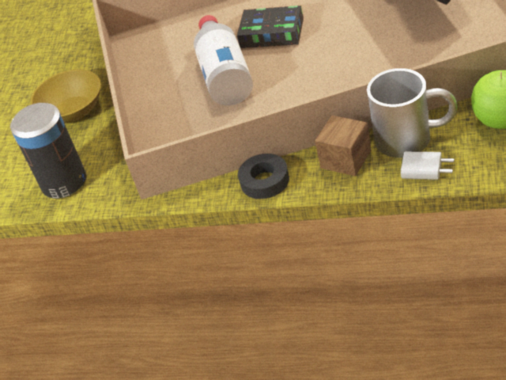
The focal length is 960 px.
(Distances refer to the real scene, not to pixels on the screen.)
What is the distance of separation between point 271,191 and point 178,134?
19.6cm

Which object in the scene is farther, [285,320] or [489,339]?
[285,320]

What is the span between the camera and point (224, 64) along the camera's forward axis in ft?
4.391

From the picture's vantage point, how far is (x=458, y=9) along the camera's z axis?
4.675 ft

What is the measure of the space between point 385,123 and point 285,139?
0.139 metres

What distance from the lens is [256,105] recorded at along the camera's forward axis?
4.468ft

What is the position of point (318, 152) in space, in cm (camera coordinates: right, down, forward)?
(8.4, -4.8, 123.0)

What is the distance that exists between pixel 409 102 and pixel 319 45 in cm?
29.3

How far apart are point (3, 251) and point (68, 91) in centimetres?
108.0

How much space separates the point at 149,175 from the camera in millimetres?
1252

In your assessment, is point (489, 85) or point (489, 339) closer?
point (489, 85)

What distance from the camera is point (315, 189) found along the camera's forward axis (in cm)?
122.7

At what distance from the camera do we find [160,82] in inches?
56.86

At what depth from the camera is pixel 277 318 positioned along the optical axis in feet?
6.941

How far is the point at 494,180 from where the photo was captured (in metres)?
1.177

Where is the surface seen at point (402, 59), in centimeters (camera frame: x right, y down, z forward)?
(21.4, -18.5, 136.9)

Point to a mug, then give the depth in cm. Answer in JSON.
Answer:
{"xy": [406, 118], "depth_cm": 118.9}

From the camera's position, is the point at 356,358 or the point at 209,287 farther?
the point at 209,287

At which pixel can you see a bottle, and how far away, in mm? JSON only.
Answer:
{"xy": [222, 62], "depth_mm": 1342}
